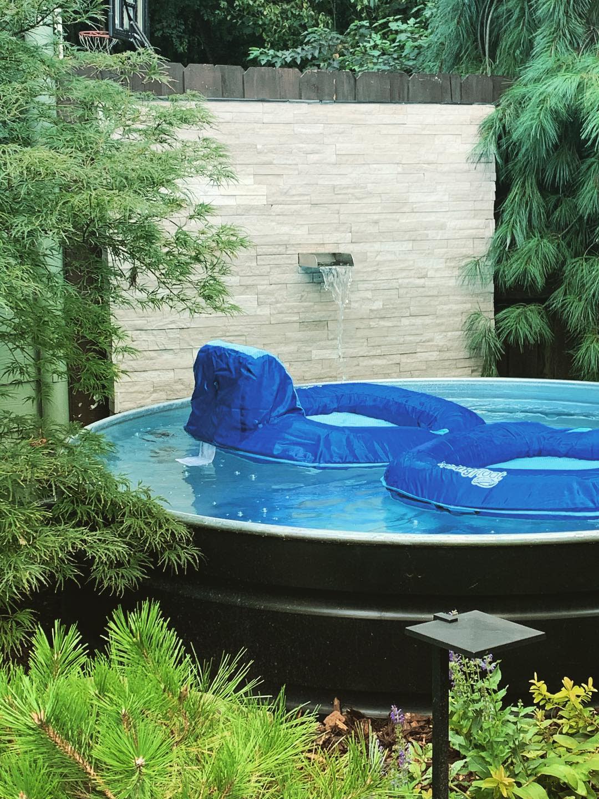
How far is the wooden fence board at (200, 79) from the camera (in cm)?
614.1
